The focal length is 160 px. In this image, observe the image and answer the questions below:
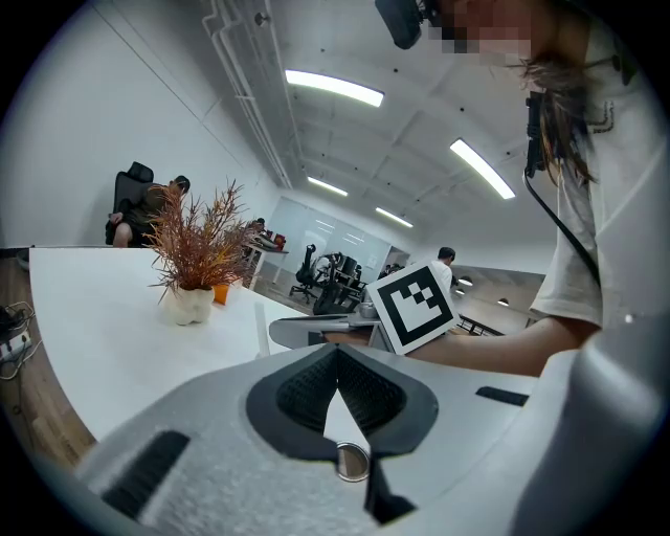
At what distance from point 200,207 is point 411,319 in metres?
3.571

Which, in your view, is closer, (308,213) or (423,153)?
(423,153)

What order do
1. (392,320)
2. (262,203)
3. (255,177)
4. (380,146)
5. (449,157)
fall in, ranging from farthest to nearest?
(262,203) → (255,177) → (380,146) → (449,157) → (392,320)

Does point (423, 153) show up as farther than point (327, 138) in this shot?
No

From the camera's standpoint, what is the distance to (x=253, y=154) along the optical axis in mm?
3130

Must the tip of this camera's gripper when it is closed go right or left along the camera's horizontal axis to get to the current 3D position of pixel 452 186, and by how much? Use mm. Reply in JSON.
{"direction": "right", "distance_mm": 2730}

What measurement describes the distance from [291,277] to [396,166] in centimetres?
413.7

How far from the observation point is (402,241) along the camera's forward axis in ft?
17.477

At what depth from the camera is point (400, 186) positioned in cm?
415.9

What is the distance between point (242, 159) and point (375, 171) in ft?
11.029

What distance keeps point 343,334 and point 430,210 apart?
5699 mm

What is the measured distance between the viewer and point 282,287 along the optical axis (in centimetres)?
342.4

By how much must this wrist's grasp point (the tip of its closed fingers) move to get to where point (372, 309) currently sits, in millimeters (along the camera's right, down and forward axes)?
(27, -13, 37)

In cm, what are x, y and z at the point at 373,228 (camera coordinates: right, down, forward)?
(131.2, -133.3, 530.2)

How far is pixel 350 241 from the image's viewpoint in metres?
5.278

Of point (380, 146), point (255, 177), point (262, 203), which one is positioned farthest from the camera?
point (262, 203)

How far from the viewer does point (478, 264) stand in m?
3.092

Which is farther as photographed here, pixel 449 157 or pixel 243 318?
pixel 449 157

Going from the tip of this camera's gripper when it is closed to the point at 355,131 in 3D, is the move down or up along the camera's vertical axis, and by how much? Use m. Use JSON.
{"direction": "up", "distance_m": 3.033}

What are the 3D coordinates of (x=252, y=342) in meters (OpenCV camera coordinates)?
(-0.189, 0.174, 0.319)

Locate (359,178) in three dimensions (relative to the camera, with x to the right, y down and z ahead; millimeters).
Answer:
(749, -2733, 4464)

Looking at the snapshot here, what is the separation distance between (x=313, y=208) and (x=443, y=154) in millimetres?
4079

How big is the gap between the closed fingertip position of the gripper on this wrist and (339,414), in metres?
0.238

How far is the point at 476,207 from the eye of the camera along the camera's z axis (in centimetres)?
314.4

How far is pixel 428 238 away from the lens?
16.637ft

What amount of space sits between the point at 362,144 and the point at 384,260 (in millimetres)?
3559

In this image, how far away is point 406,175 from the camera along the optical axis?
11.629ft
